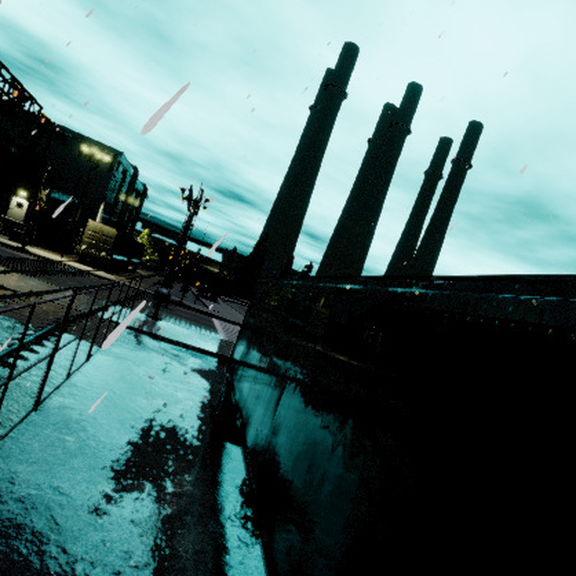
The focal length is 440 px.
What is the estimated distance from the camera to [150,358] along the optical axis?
15199 millimetres

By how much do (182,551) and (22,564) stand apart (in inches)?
73.1

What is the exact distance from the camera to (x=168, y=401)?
1192 cm

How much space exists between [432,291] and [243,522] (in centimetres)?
571

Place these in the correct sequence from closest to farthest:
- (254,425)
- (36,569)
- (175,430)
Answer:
1. (36,569)
2. (254,425)
3. (175,430)

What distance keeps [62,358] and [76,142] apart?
6758 centimetres

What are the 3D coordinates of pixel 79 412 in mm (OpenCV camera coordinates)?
(-3823, 2374, 8383)

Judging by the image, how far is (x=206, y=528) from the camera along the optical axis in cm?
630

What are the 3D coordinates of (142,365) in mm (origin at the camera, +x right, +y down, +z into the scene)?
(-4442, 2524, 14021)

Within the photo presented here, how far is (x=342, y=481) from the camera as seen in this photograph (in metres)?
3.02

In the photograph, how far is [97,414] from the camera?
28.3 feet

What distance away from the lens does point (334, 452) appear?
335 centimetres

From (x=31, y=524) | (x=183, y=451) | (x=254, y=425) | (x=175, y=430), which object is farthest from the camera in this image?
(x=175, y=430)

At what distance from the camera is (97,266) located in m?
48.0

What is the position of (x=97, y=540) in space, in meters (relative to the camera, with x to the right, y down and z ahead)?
(-2.28, 3.07, 5.23)

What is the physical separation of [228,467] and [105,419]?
8.28 ft

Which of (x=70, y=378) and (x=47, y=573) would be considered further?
(x=70, y=378)

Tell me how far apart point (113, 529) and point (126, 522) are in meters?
0.28

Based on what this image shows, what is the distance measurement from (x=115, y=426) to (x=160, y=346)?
10299 mm

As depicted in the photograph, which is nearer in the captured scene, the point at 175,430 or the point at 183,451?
the point at 183,451

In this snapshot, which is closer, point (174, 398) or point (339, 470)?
point (339, 470)

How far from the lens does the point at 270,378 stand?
6626 millimetres

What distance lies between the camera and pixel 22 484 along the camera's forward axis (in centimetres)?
555
